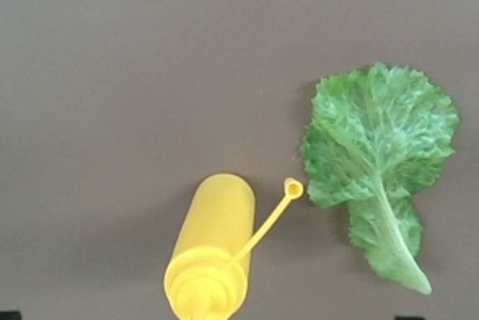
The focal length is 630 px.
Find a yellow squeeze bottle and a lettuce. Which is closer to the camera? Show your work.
Yellow squeeze bottle: at (206, 278), depth ≈ 34.4 cm
Lettuce: at (378, 134), depth ≈ 46.0 cm
Depths: 34.4 < 46.0
Answer: yellow squeeze bottle
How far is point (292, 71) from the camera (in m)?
0.47
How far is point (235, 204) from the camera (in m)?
0.44
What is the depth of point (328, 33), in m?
0.47
